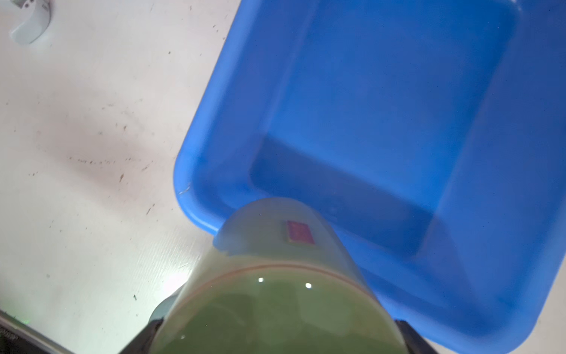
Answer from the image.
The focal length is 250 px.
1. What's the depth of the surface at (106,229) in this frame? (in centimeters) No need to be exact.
Roughly 34 centimeters.
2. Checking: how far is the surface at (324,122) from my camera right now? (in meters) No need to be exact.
Roughly 0.33 meters.
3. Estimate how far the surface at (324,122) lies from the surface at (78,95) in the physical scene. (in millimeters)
Roughly 335 millimeters.
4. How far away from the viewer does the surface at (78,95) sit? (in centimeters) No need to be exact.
Roughly 35 centimeters.
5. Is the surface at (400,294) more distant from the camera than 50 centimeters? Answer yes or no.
No.
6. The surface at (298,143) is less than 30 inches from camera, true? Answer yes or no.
Yes.
